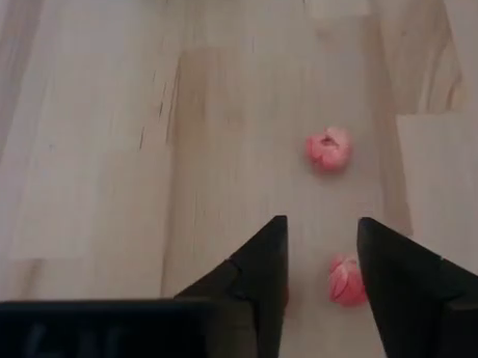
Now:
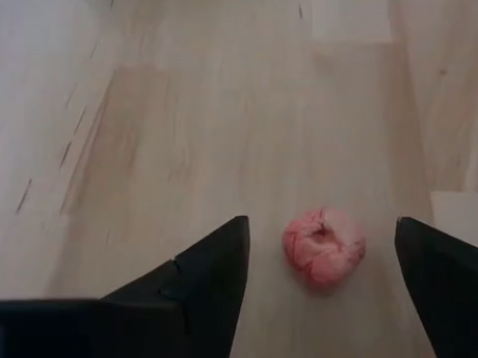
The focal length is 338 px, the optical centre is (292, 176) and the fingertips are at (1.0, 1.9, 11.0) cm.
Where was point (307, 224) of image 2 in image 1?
[317, 135]
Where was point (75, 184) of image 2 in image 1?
[171, 128]
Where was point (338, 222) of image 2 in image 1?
[336, 133]
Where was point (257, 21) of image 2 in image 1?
[272, 8]
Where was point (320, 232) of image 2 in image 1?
[325, 140]
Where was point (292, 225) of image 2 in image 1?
[309, 137]
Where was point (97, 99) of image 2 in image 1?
[172, 73]
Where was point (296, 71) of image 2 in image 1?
[303, 42]
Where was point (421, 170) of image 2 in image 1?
[389, 103]
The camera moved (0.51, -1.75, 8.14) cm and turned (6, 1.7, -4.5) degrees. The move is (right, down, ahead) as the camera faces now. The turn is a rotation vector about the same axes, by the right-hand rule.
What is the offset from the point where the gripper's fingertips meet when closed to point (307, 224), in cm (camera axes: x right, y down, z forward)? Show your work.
Match in image 1: (317, 135)
Lens distortion: small
Without the rotation = (317, 135) rotated by (-6, -1.7, 4.5) degrees = (309, 172)
Shift in y = 172 - 224 = -52 px
Pixels from centre = 172 - 176 = -4 px
Depth = (focal length · move down - pixels from centre · move ahead) / shift = (338 · (-1.75) - (-4) · 8.14) / (-52) = (-591.5 - (-32.56)) / (-52) = -558.94 / (-52) = 10.7 cm
Right of the camera = (x - centre x) · depth / focal length = (307 - 292) · 10.7 / 338 = 0.5 cm
Down from the camera = (y - centre y) · depth / focal length = (224 - 176) · 10.7 / 338 = 1.5 cm
Offset = (right, down, depth) - fingertips = (0.5, 1.5, 10.7) - (1.0, 1.9, 11.0) = (-0.5, -0.4, -0.3) cm
Between the fingers? yes
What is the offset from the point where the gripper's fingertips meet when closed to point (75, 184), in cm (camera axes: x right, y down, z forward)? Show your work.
Match in image 1: (171, 128)
Lens distortion: small
Without the rotation = (171, 128) rotated by (-6, -1.7, 4.5) degrees = (164, 154)
Shift in x = 164 - 75 = 89 px
Pixels from centre = 164 - 292 = -128 px
Depth = (focal length · move right - pixels from centre · move ahead) / shift = (338 · 0.51 - (-128) · 8.14) / 89 = (172.38 - (-1041.92)) / 89 = 1214.3 / 89 = 13.6 cm
Right of the camera = (x - centre x) · depth / focal length = (75 - 292) · 13.6 / 338 = -8.7 cm
Down from the camera = (y - centre y) · depth / focal length = (184 - 176) · 13.6 / 338 = 0.3 cm
Offset = (right, down, depth) - fingertips = (-8.7, 0.3, 13.6) - (1.0, 1.9, 11.0) = (-9.7, -1.6, 2.6) cm
Between the fingers? no
